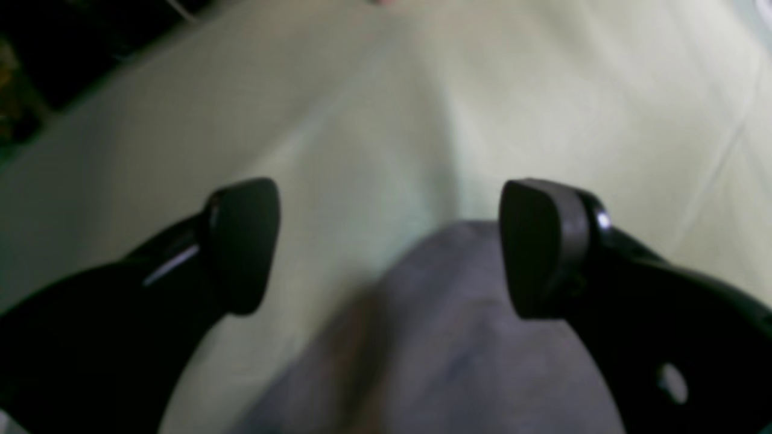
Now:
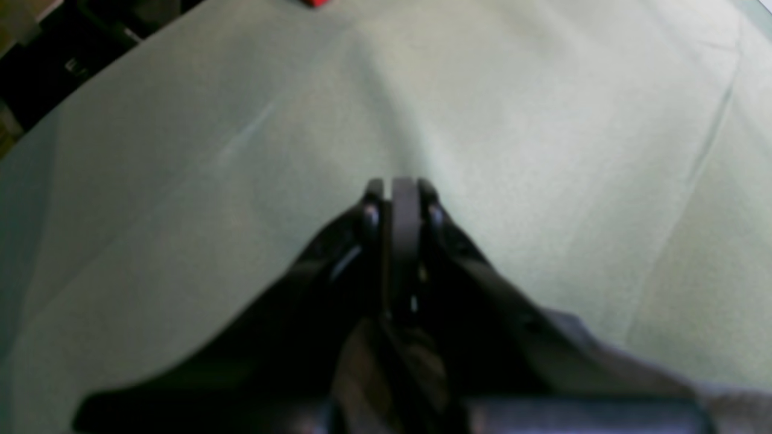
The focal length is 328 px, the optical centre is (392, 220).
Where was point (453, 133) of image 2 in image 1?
[488, 138]
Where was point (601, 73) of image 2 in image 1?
[633, 86]
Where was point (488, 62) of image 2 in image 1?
[527, 64]
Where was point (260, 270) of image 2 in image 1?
[304, 263]
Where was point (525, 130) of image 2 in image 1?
[556, 141]
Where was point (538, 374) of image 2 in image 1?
on the gripper
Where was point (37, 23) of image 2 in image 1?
out of view
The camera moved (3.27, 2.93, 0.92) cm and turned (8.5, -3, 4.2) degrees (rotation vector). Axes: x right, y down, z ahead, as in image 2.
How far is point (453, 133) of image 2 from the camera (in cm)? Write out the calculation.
Match in image 1: (488, 138)
Lens distortion: small
Without the rotation = (488, 138) rotated by (-8.5, 3, -4.2) degrees = (500, 180)
Parallax in x = 500 - 453 = 47 px
Pixels from centre = 500 - 392 = 108 px
Depth = (focal length × move right - pixels from centre × move ahead) / parallax = (328 × 3.27 - 108 × 0.92) / 47 = (1072.56 - 99.36) / 47 = 973.2 / 47 = 20.7 cm
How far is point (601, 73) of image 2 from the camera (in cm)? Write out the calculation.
Match in image 1: (633, 86)
Lens distortion: small
Without the rotation = (633, 86) rotated by (-8.5, 3, -4.2) degrees = (638, 119)
Parallax in y = 119 - 73 = 46 px
Pixels from centre = 119 - 220 = -101 px
Depth = (focal length × move down - pixels from centre × move ahead) / parallax = (328 × 2.93 - (-101) × 0.92) / 46 = (961.04 - (-92.92)) / 46 = 1053.96 / 46 = 22.9 cm
